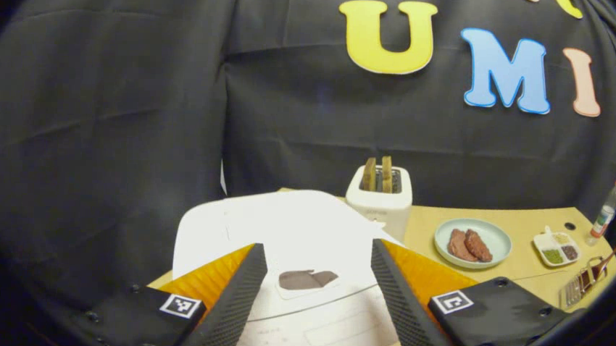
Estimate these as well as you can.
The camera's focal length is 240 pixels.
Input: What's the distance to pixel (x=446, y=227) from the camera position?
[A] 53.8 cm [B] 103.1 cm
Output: A
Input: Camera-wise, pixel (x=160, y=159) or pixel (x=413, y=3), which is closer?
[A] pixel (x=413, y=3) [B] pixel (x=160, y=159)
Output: A
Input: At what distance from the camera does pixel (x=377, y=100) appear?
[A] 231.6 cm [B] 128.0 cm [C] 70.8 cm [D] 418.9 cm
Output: C
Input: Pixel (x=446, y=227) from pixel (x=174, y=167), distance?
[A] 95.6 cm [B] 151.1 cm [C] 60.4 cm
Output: A
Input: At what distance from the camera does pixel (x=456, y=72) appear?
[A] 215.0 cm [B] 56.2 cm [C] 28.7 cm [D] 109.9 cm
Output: B
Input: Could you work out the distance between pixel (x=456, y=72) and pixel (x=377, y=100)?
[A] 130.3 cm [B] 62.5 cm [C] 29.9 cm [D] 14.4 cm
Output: C
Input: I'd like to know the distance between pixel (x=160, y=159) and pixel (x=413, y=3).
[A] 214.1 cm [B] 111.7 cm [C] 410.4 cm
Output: B
